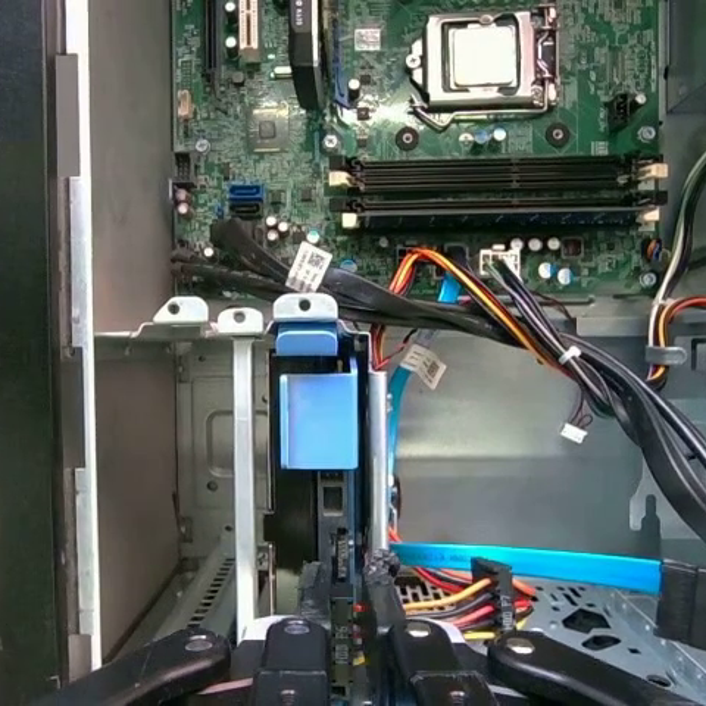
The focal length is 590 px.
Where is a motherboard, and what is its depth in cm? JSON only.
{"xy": [480, 131], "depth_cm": 28.5}
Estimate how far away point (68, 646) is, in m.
0.152
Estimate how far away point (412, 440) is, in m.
0.315
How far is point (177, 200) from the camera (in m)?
0.293
